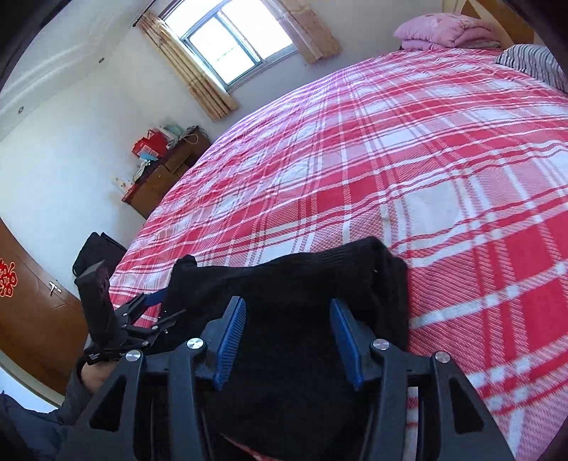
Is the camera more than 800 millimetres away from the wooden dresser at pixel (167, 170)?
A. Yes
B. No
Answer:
A.
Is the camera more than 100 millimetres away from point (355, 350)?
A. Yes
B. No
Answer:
B.
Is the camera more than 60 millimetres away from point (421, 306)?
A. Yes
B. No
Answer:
A.
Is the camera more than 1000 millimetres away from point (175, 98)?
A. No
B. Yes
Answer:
B.
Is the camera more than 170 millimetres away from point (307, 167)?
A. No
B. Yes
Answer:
B.
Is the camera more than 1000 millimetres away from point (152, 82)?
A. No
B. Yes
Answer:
B.
